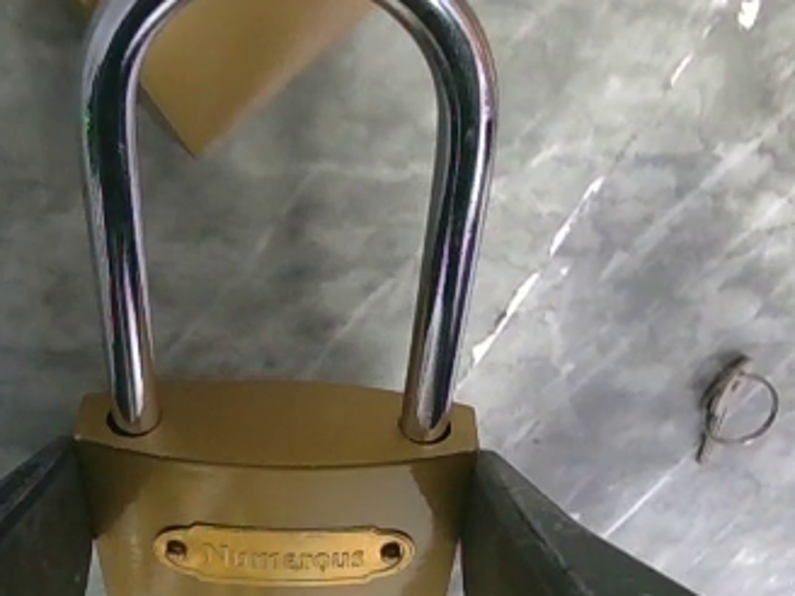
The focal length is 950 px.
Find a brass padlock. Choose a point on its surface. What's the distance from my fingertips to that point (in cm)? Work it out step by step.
Where the fingertips would meet: pixel (283, 458), depth: about 14.9 cm
Brass padlock: pixel (262, 507), depth: about 12.8 cm
Forward = object depth - fingertip depth = 12.8 - 14.9 = -2.1 cm
Right of the fingertips: about -0.2 cm
Down from the fingertips: about 0.4 cm
Distance = sqrt(forward^2 + right^2 + down^2) = sqrt((-2.1)^2 + (-0.2)^2 + 0.4^2) = 2.1 cm
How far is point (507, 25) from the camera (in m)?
0.153
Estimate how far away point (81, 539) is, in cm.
13.0
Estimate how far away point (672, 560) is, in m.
0.334
